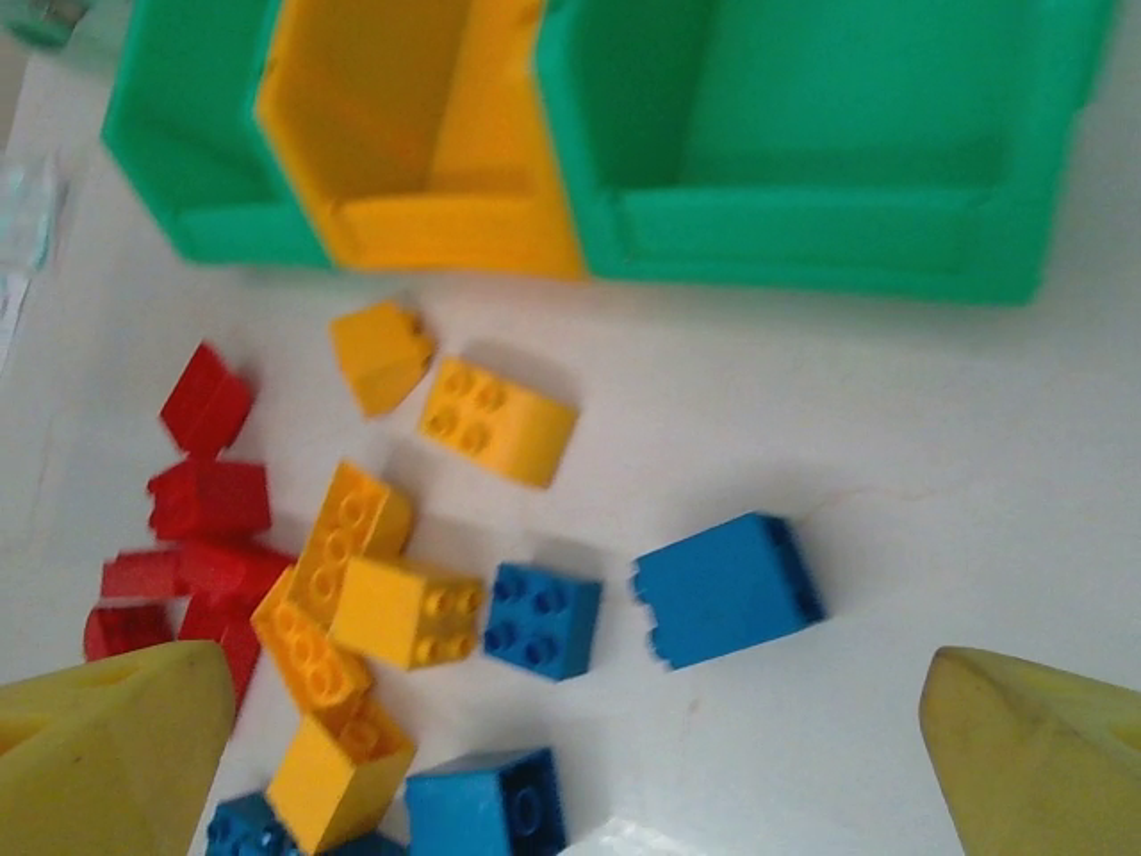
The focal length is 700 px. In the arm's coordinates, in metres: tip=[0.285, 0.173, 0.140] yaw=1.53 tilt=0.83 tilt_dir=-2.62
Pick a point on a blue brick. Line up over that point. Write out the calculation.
Blue brick: pixel (726, 589)
Where the gripper would land: (768, 630)
Gap right in the picture ≈ -0.010 m
Gap up in the picture ≈ 0.010 m
Picture right, in the arm's axes = (cos(yaw), sin(yaw)) = (cos(1.53), sin(1.53)) = (0.041, 0.999)
Picture up, in the arm's axes = (-sin(yaw), cos(yaw)) = (-0.999, 0.041)
Move = gap right * picture right + gap up * picture up = -0.010 * (0.041, 0.999) + 0.010 * (-0.999, 0.041) = (-0.010, -0.010) m
Goal = tip + move = (0.285, 0.173) + (-0.010, -0.010) = (0.275, 0.163) m
Distance to move = sqrt((-0.010)^2 + (-0.010)^2) = 0.014 m
Lined up already (within 0.02 m)? 0.014 < 0.02, so yes
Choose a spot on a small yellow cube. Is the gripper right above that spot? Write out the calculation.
Small yellow cube: pixel (382, 346)
Where the gripper would land: (768, 630)
Gap right in the picture ≈ -0.150 m
Gap up in the picture ≈ 0.102 m
Picture right, in the arm's axes = (cos(yaw), sin(yaw)) = (cos(1.53), sin(1.53)) = (0.041, 0.999)
Picture up, in the arm's axes = (-sin(yaw), cos(yaw)) = (-0.999, 0.041)
Move = gap right * picture right + gap up * picture up = -0.150 * (0.041, 0.999) + 0.102 * (-0.999, 0.041) = (-0.108, -0.146) m
Goal = tip + move = (0.285, 0.173) + (-0.108, -0.146) = (0.177, 0.027) m
Distance to move = sqrt((-0.108)^2 + (-0.146)^2) = 0.182 m
Lined up (within 0.02 m)? 0.182 >= 0.02, so no
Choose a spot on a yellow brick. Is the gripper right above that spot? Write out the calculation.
Yellow brick: pixel (482, 414)
Where the gripper would land: (768, 630)
Gap right in the picture ≈ -0.101 m
Gap up in the picture ≈ 0.069 m
Picture right, in the arm's axes = (cos(yaw), sin(yaw)) = (cos(1.53), sin(1.53)) = (0.041, 0.999)
Picture up, in the arm's axes = (-sin(yaw), cos(yaw)) = (-0.999, 0.041)
Move = gap right * picture right + gap up * picture up = -0.101 * (0.041, 0.999) + 0.069 * (-0.999, 0.041) = (-0.073, -0.098) m
Goal = tip + move = (0.285, 0.173) + (-0.073, -0.098) = (0.212, 0.075) m
Distance to move = sqrt((-0.073)^2 + (-0.098)^2) = 0.122 m
Lined up (within 0.02 m)? 0.122 >= 0.02, so no
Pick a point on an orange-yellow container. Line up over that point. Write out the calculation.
Orange-yellow container: pixel (398, 111)
Where the gripper would land: (768, 630)
Gap right in the picture ≈ -0.140 m
Gap up in the picture ≈ 0.198 m
Picture right, in the arm's axes = (cos(yaw), sin(yaw)) = (cos(1.53), sin(1.53)) = (0.041, 0.999)
Picture up, in the arm's axes = (-sin(yaw), cos(yaw)) = (-0.999, 0.041)
Move = gap right * picture right + gap up * picture up = -0.140 * (0.041, 0.999) + 0.198 * (-0.999, 0.041) = (-0.204, -0.132) m
Goal = tip + move = (0.285, 0.173) + (-0.204, -0.132) = (0.081, 0.041) m
Distance to move = sqrt((-0.204)^2 + (-0.132)^2) = 0.243 m
Lined up already (within 0.02 m)? 0.243 >= 0.02, so no
